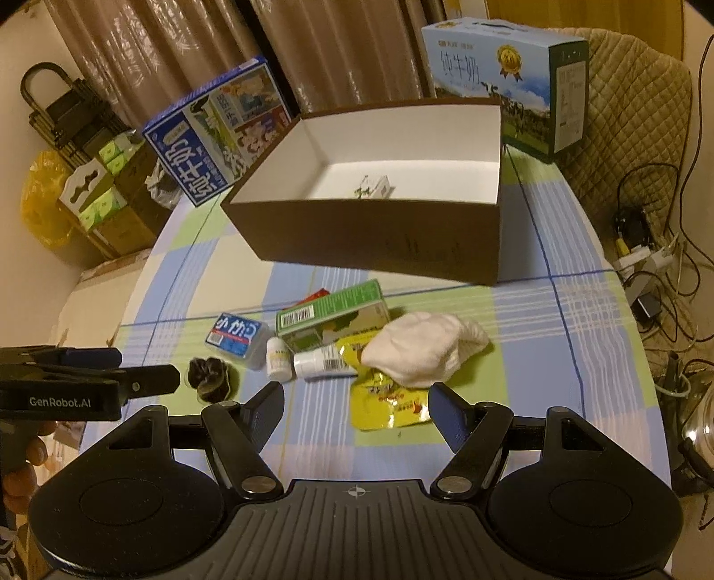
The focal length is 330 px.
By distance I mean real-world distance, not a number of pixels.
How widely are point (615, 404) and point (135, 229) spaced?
4.946 feet

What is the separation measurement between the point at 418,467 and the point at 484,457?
23.4 centimetres

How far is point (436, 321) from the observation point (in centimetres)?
29.5

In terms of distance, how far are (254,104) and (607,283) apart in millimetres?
659

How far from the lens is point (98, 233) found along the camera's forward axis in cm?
113.8

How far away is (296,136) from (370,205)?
300 mm

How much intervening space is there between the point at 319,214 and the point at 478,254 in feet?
0.565

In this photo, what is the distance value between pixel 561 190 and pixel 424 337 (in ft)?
1.087

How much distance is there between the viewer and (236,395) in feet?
1.224

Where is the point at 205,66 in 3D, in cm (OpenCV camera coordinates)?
(-73.6, -117.8, 117.9)

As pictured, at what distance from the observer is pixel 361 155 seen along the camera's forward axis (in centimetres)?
54.5

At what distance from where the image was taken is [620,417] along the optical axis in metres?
0.229

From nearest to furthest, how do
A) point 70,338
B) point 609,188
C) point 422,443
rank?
point 422,443 → point 609,188 → point 70,338

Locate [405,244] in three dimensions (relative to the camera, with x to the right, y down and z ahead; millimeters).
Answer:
(51, -68, 347)

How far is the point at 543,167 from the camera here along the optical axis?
17.03 inches

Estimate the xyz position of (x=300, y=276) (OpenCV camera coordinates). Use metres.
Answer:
(-0.076, -0.044, 0.447)

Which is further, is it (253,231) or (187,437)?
(253,231)

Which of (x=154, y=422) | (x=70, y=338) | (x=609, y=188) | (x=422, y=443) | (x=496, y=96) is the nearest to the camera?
(x=154, y=422)

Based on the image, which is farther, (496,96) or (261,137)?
(261,137)

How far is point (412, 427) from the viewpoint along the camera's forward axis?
0.971 feet

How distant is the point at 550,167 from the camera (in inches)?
16.86

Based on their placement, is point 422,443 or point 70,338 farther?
point 70,338

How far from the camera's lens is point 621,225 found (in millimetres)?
614
